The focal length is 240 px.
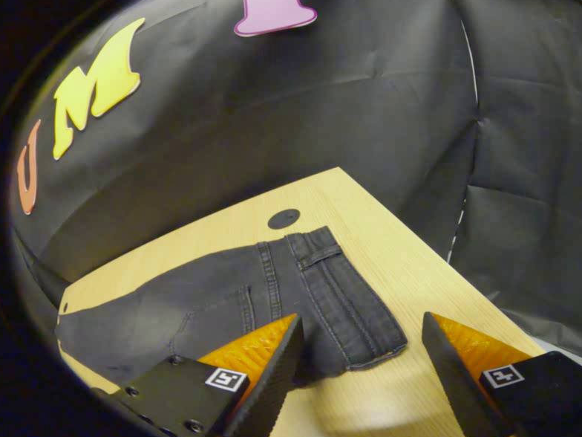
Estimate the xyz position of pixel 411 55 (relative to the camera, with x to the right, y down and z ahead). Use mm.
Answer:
(221, -410, 347)

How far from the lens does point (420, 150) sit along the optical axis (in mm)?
468

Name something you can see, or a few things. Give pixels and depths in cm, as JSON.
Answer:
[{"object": "waist", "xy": [344, 298], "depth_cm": 18.6}]

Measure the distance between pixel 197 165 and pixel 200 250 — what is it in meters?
0.203

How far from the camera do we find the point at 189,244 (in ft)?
1.344

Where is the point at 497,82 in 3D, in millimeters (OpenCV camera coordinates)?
(432, -377, 297)

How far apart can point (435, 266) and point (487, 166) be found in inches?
18.95

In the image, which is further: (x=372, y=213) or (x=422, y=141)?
(x=422, y=141)

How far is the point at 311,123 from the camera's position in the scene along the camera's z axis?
44.9 cm

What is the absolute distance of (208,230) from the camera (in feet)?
1.423

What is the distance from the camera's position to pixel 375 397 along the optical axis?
0.357 ft

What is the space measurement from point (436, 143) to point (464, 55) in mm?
291

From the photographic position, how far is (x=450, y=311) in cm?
14.1

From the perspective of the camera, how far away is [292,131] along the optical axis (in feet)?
1.491

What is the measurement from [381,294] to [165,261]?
377 millimetres

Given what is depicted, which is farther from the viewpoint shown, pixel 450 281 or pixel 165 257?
pixel 165 257

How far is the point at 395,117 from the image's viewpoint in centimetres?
43.6

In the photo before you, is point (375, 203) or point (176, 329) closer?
point (176, 329)
